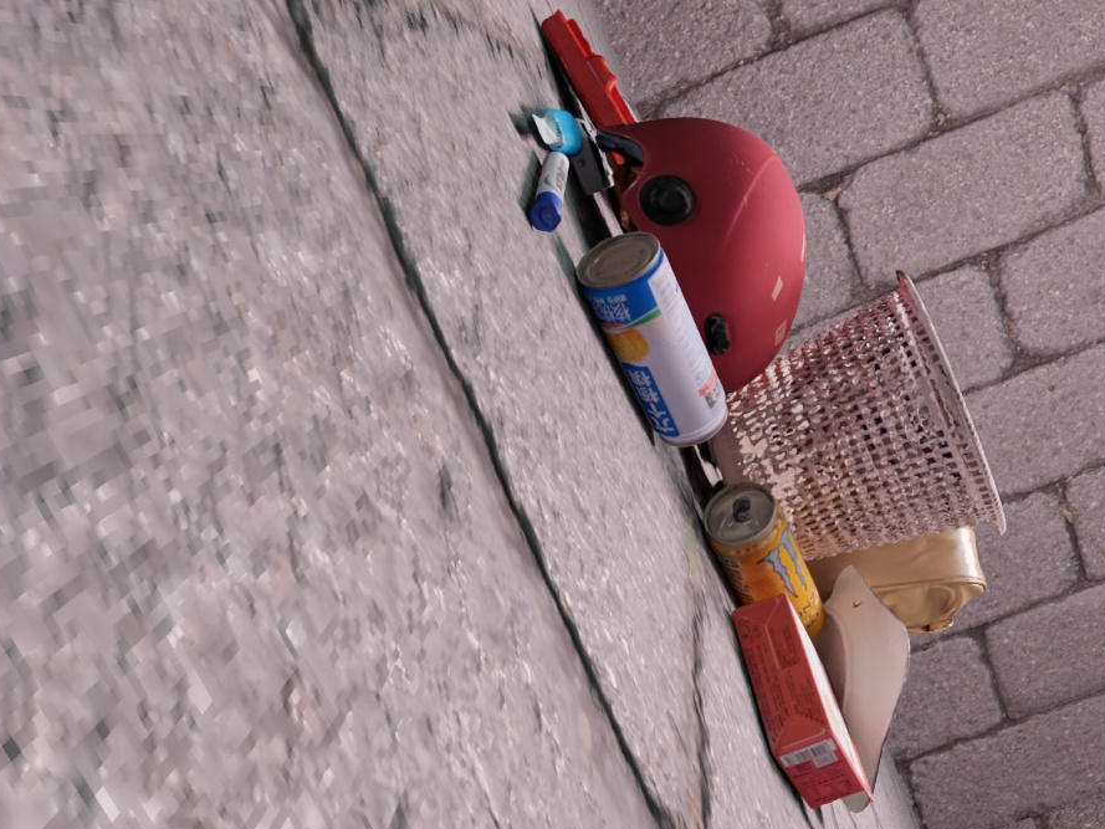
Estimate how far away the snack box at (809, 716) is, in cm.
79.5
